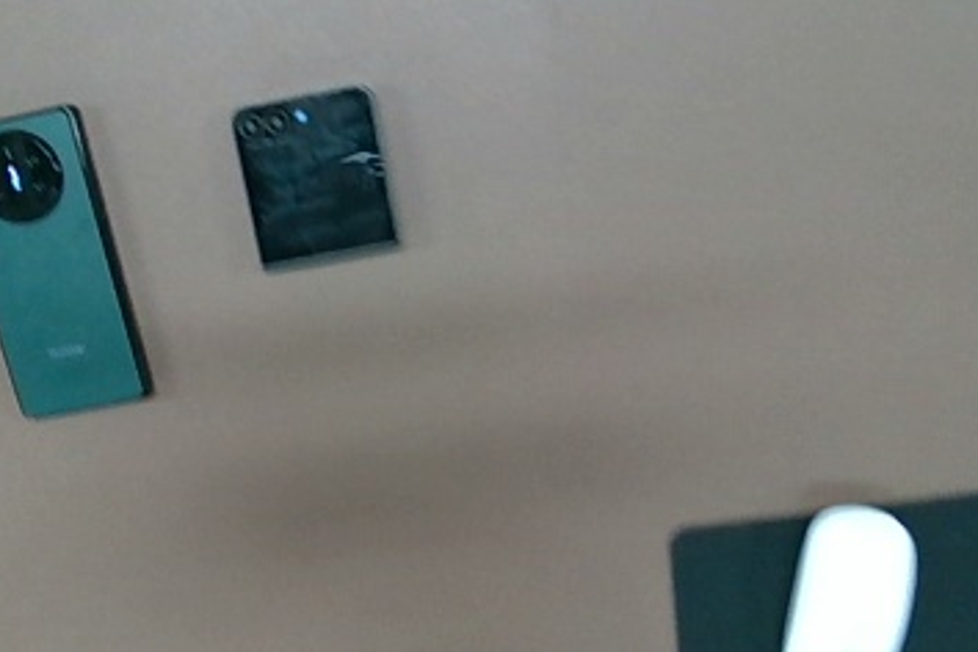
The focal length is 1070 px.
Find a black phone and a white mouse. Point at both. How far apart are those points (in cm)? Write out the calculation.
Black phone: at (310, 147), depth ≈ 53.9 cm
White mouse: at (857, 559), depth ≈ 57.3 cm
Gap in the image plane ≈ 36.2 cm
Depth gap = 57.3 - 53.9 = 3.4 cm
Total distance = √(gap in the image plane² + depth gap²) = √(36.2² + 3.4²) = 36.4 cm
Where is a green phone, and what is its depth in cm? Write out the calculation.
Location: (23, 172)
Edge pixels: (8, 121), (83, 407)
Span in the image = √((83 - 8)² + (407 - 121)²) = 296 px
Physical span ≈ 15.2 cm
Depth = focal length · physical span / span in the image = 1070 · 15.2 / 296 = 54.9 cm
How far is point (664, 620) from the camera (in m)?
0.604
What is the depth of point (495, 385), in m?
0.572
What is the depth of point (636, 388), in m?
0.570
